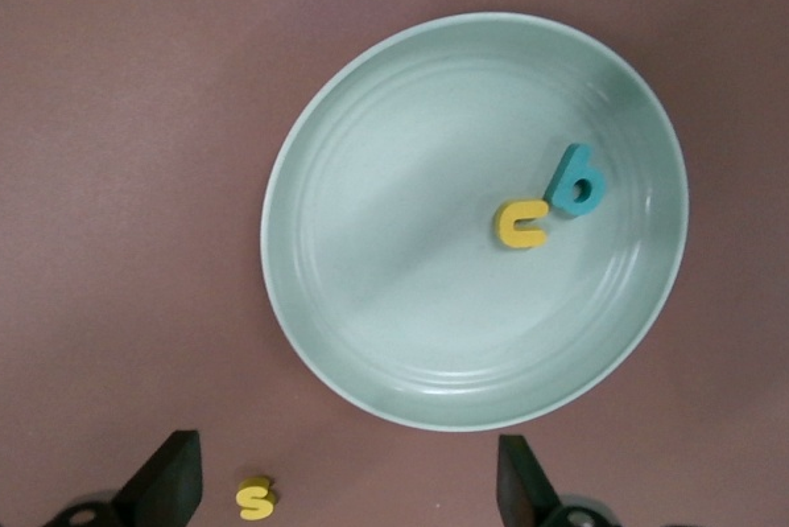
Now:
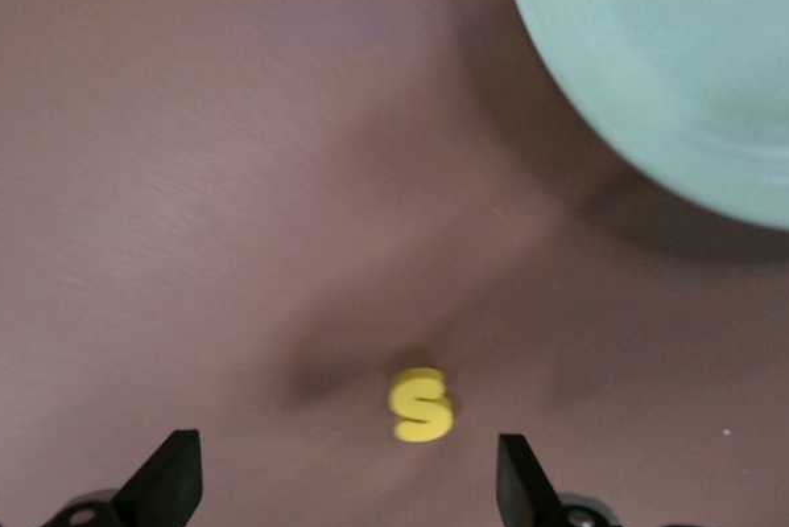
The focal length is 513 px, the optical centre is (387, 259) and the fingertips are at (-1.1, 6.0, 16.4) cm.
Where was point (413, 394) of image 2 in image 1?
[250, 495]
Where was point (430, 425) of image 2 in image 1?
[260, 511]
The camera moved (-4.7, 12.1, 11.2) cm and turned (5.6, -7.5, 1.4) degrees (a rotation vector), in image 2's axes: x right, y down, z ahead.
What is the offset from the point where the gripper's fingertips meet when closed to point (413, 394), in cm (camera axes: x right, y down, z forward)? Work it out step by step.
Same point in image 1: (250, 495)
Lens distortion: small
Corrected for the turn = (250, 495) rotated by (-5.6, 7.5, -1.4) degrees = (321, 554)
Disparity in y = 554 - 394 = 160 px
Pixels from centre = 554 - 259 = 295 px
Depth = (focal length * move down - pixels from centre * move ahead) / disparity = (513 * 12.1 - 295 * 11.2) / 160 = (6207.3 - 3304) / 160 = 2903.3 / 160 = 18.1 cm
Right of the camera = (x - centre x) * depth / focal length = (413 - 387) * 18.1 / 513 = 0.9 cm
Down from the camera = (y - centre y) * depth / focal length = (394 - 259) * 18.1 / 513 = 4.8 cm
Offset = (right, down, depth) - fingertips = (0.9, 4.8, 18.1) - (-1.1, 6.0, 16.4) = (2.0, -1.2, 1.7) cm
Is that point where the fingertips would close? no
